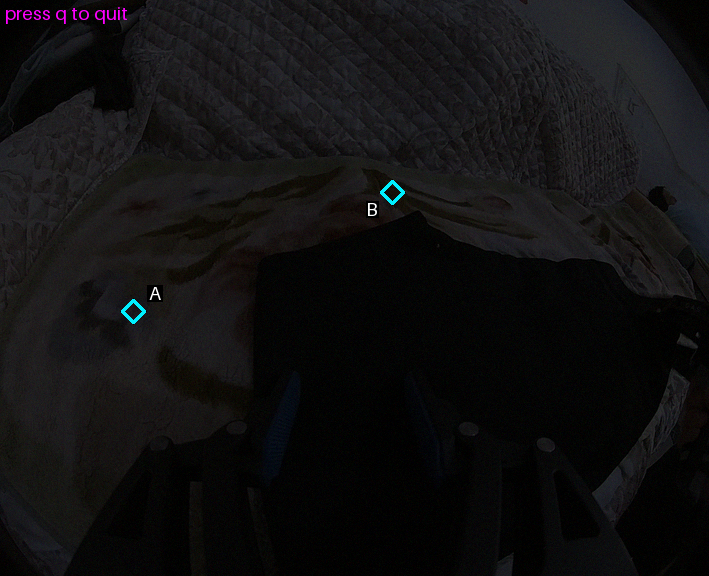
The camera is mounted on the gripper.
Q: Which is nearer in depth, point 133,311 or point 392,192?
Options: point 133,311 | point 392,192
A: point 133,311
